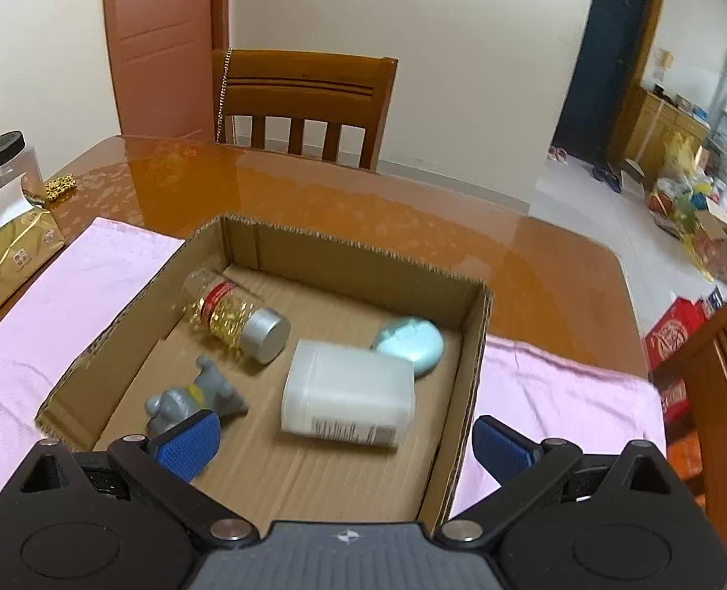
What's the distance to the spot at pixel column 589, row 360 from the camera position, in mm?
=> Along the camera's viewing axis, the spot at pixel column 589, row 360 is 355 millimeters out.
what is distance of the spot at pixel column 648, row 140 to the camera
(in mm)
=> The estimated depth of the spot at pixel column 648, row 140 from the camera is 2550 millimeters.
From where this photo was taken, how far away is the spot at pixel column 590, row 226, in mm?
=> From the lens, the spot at pixel column 590, row 226 is about 2075 millimeters away.
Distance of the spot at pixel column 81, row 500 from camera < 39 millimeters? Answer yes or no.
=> no
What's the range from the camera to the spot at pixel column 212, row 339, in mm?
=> The distance from the camera to the spot at pixel column 212, row 339 is 307 millimeters.
